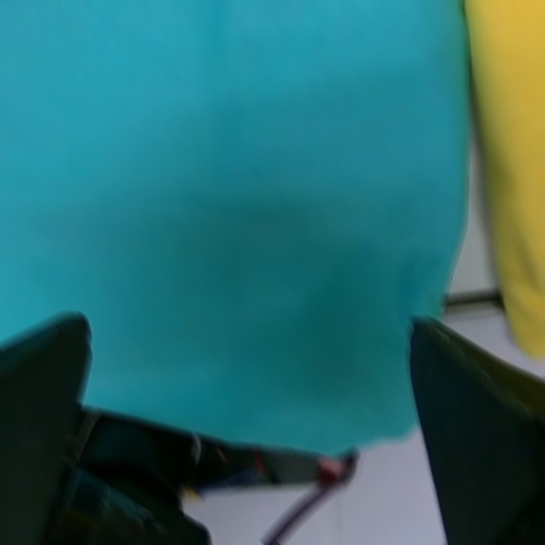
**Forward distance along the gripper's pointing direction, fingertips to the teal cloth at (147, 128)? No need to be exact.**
11 cm

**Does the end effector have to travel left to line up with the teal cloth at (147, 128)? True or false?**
true

